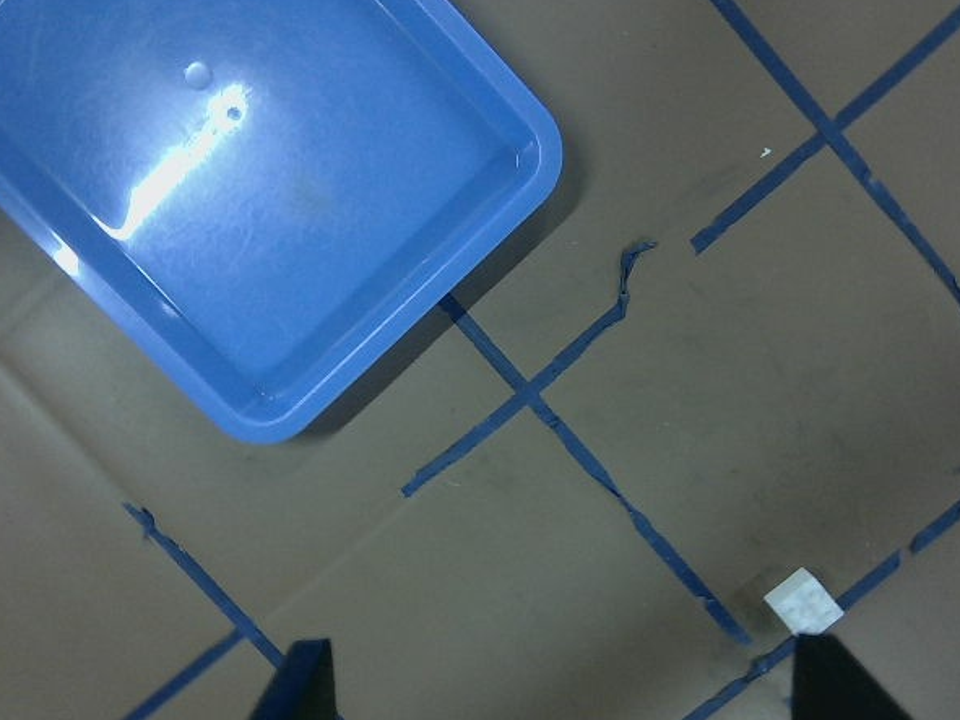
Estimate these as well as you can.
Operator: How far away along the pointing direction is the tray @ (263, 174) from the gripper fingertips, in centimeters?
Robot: About 31.5 centimeters.
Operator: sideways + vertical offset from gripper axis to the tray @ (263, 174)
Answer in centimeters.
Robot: Left: 15.8 centimeters and up: 14.9 centimeters.
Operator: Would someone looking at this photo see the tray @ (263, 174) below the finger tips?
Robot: No.
